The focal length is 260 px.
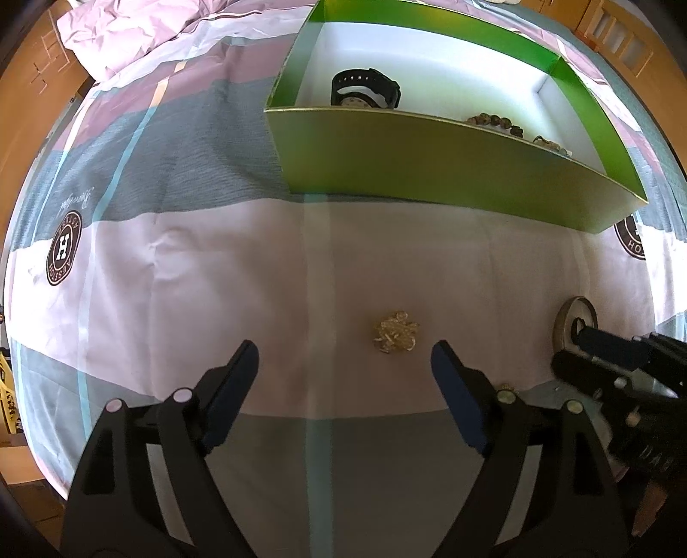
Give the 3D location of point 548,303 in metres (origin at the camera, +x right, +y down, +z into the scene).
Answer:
(0.141, 0.021, 0.142)

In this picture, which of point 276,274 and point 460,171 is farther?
point 276,274

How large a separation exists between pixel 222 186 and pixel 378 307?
129 millimetres

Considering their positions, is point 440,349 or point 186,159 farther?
point 186,159

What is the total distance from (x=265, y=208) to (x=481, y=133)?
0.13m

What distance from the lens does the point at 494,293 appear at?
0.472 feet

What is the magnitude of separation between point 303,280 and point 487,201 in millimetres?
124

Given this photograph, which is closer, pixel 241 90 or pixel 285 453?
pixel 285 453

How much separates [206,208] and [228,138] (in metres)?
0.06

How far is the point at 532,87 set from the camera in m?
0.20

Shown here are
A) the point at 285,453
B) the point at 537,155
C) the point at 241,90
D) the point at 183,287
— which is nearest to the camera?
the point at 537,155

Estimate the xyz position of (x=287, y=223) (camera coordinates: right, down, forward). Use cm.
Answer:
(-3.4, -2.9, 15.2)

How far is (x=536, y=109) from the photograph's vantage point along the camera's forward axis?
195 mm

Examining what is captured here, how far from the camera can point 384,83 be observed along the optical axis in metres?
0.17

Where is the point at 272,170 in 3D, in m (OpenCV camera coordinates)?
(-0.048, -0.069, 0.163)

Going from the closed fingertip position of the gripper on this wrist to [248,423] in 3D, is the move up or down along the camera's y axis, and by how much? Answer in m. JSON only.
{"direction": "down", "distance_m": 0.050}

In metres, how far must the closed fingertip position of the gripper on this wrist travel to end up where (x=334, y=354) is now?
0.01

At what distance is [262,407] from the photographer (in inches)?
5.00

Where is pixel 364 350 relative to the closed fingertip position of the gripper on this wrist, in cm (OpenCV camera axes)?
(1.1, 0.6, 0.6)

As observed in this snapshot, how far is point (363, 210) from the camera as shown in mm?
156

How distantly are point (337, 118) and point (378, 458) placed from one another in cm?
17.0

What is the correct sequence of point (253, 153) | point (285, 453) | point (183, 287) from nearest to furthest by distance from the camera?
point (285, 453) < point (183, 287) < point (253, 153)

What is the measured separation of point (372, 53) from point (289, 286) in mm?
254

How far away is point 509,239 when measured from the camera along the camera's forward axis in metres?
0.15

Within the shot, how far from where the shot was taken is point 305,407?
0.13 metres

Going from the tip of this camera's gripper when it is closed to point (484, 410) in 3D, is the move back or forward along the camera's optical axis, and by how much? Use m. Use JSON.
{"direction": "back", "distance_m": 0.065}

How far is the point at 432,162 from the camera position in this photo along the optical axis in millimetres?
119
